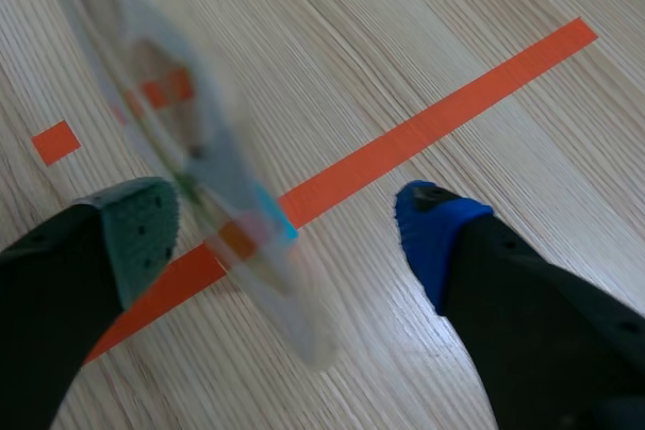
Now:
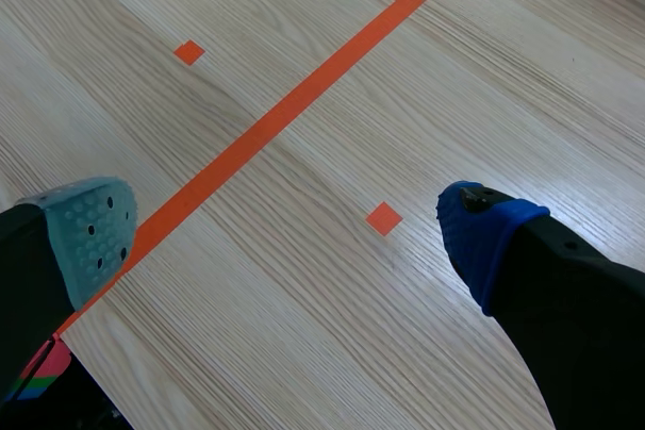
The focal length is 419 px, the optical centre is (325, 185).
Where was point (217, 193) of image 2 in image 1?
hidden
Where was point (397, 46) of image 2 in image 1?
[375, 206]
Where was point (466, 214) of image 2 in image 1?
on the gripper
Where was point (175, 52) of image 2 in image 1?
[34, 138]
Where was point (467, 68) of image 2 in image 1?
hidden
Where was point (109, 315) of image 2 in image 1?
out of view
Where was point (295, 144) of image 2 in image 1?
[162, 350]
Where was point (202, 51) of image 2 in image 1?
[76, 146]
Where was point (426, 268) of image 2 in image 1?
out of view
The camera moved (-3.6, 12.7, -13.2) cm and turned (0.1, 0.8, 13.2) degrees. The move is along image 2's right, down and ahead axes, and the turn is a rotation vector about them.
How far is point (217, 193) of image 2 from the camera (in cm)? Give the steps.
Same point in image 1: hidden, so can't triangulate
Depth by eye ≈ 31.2 cm
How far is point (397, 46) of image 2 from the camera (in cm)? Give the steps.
Same point in image 1: (375, 206)
Lens distortion: small
Without the rotation = (375, 206) rotated by (-0.1, -0.8, -13.2) degrees = (373, 195)
Shift in y = 195 − 46 = 149 px
Pixels from centre = 195 − 185 = 10 px
Depth = (focal length × move down − pixels from centre × move ahead) ÷ shift = (419 × 12.7 − 10 × (-13.2)) ÷ 149 = (5321.3 − (-132)) ÷ 149 = 5453.3 ÷ 149 = 36.6 cm
